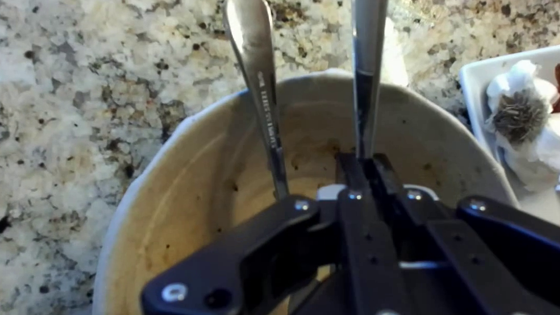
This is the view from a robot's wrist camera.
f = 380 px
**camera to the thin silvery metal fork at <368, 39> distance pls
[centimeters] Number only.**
14

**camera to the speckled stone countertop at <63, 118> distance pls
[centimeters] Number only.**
22

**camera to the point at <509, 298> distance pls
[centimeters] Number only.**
7

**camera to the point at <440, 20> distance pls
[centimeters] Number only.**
26

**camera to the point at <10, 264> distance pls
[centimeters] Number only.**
21

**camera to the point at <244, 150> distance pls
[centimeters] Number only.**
20

